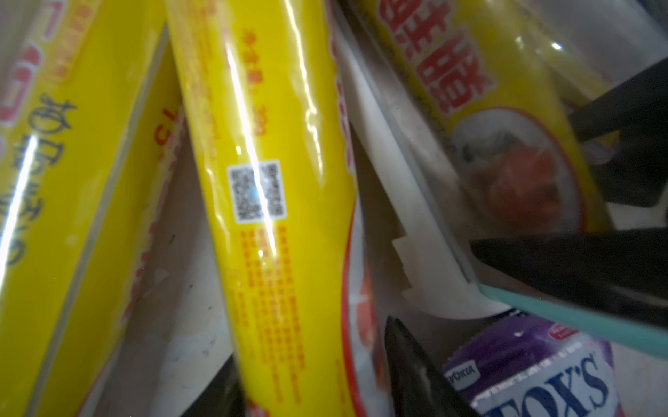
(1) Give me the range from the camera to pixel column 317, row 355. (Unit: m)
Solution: 0.055 m
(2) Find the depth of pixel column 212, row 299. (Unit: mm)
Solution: 95 mm
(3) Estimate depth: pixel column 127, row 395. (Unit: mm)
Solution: 85 mm
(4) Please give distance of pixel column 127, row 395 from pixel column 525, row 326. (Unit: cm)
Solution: 17.7 cm
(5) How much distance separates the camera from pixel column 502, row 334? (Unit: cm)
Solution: 11.6 cm
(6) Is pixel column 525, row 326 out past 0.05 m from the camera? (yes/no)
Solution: yes
